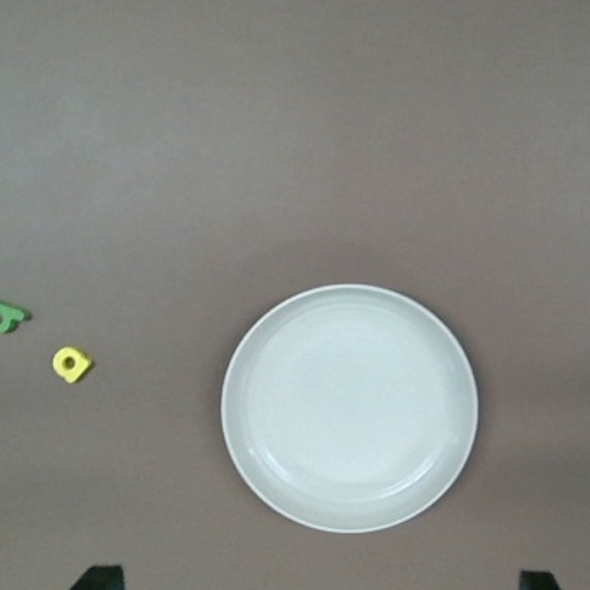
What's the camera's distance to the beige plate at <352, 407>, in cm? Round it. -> around 54cm
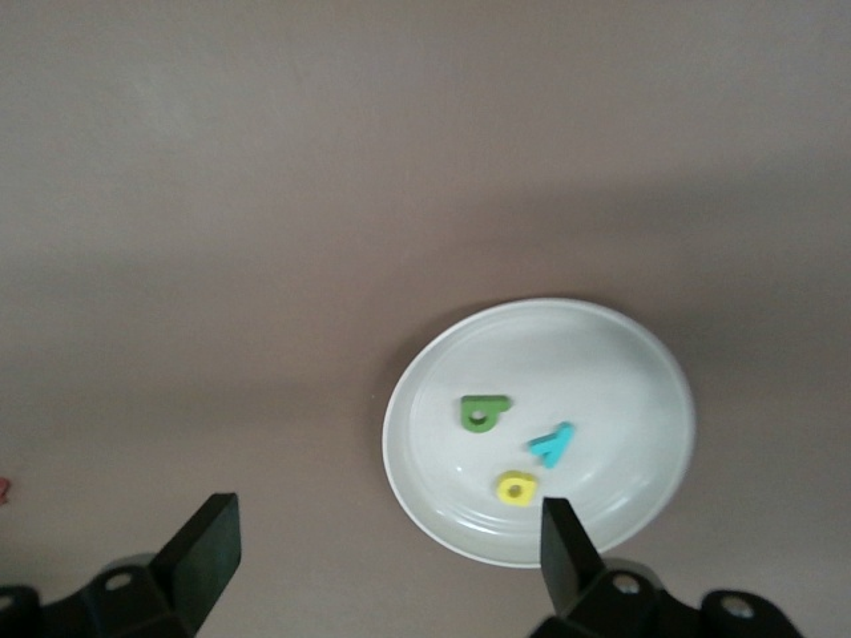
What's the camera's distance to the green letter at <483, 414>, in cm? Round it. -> around 35cm
